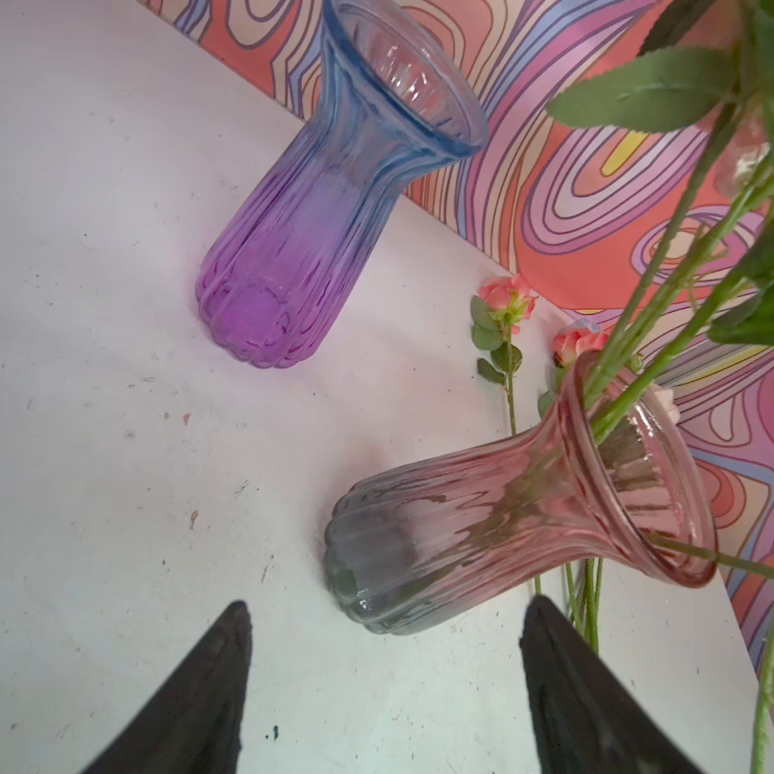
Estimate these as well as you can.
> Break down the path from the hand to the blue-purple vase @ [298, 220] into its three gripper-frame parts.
Left 1.9 inches, then up 2.0 inches, then forward 8.1 inches.
